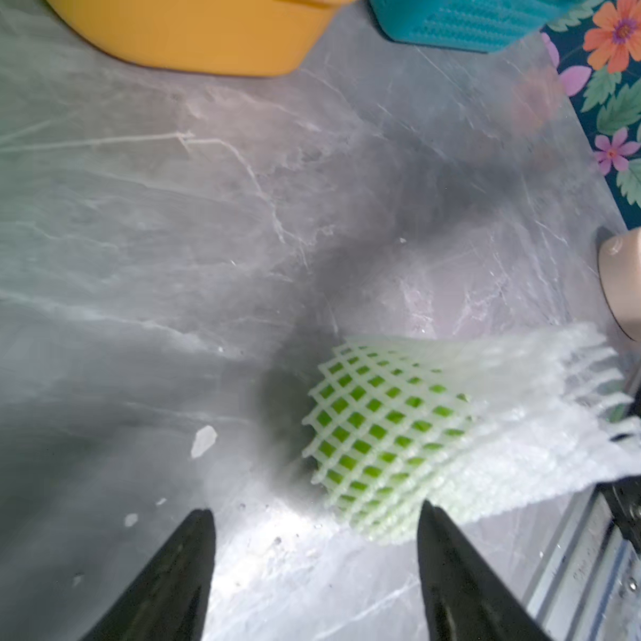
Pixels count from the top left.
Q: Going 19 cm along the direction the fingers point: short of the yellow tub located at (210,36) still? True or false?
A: False.
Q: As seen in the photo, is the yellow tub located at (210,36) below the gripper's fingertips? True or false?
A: False.
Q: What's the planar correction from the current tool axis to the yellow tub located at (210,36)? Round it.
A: Left 5 cm, then up 12 cm.
